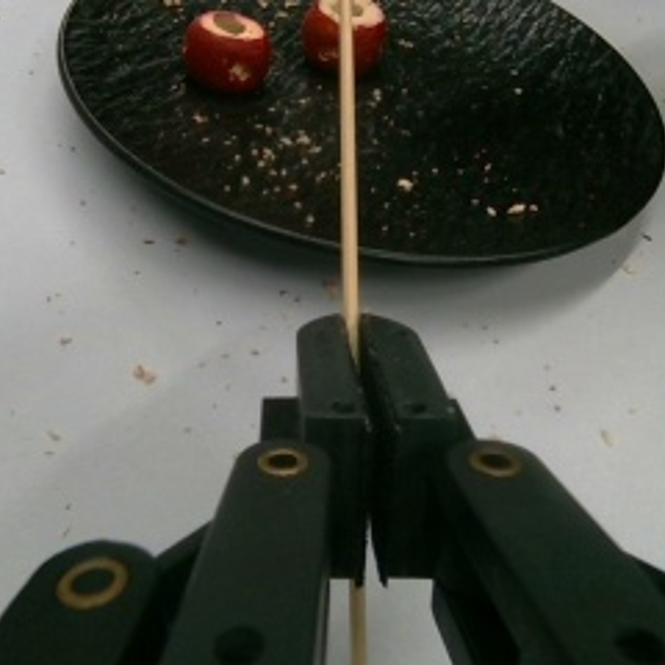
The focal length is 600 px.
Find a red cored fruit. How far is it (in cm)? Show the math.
Pixel: (228, 45)
Opposite edges: (184, 52), (270, 52)
Size in the image = 270 - 184 = 86 px
Real size ≈ 2.8 cm
Depth = focal length * real size / size in the image = 600 * 2.8 / 86 = 19.5 cm
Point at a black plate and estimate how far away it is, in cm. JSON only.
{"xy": [513, 142], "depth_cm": 20.7}
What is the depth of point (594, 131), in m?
0.209
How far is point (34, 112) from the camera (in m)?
0.202
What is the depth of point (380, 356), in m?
0.091
